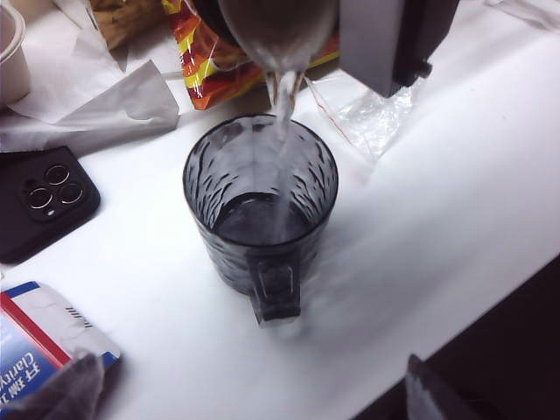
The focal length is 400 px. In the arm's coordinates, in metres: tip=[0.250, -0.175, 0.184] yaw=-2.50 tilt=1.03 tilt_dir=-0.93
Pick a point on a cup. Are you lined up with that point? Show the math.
Cup: at (261, 192)
Spot straight below the gripper: (269, 412)
Gap right in the picture: about -0.010 m
Gap up in the picture: about 0.135 m
Picture right, in the arm's axes = (cos(yaw), sin(yaw)) = (cos(-2.50), sin(-2.50)) = (-0.801, -0.598)
Picture up, in the arm's axes = (-sin(yaw), cos(yaw)) = (0.598, -0.801)
Move = gap right * picture right + gap up * picture up = -0.010 * (-0.801, -0.598) + 0.135 * (0.598, -0.801) = (0.089, -0.102) m
New position = tip + move = (0.250, -0.175) + (0.089, -0.102) = (0.339, -0.277) m
Length of the move = sqrt(0.089^2 + (-0.102)^2) = 0.135 m
Lined up (within 0.02 m)? 0.135 >= 0.02, so no
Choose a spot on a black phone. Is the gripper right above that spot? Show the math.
Black phone: at (49, 196)
Spot straight below the gripper: (269, 412)
Gap right in the picture: about -0.157 m
Gap up in the picture: about 0.130 m
Picture right, in the arm's axes = (cos(yaw), sin(yaw)) = (cos(-2.50), sin(-2.50)) = (-0.801, -0.598)
Picture up, in the arm's axes = (-sin(yaw), cos(yaw)) = (0.598, -0.801)
Move = gap right * picture right + gap up * picture up = -0.157 * (-0.801, -0.598) + 0.130 * (0.598, -0.801) = (0.203, -0.010) m
New position = tip + move = (0.250, -0.175) + (0.203, -0.010) = (0.453, -0.185) m
Length of the move = sqrt(0.203^2 + (-0.010)^2) = 0.203 m
Lined up (within 0.02 m)? 0.203 >= 0.02, so no
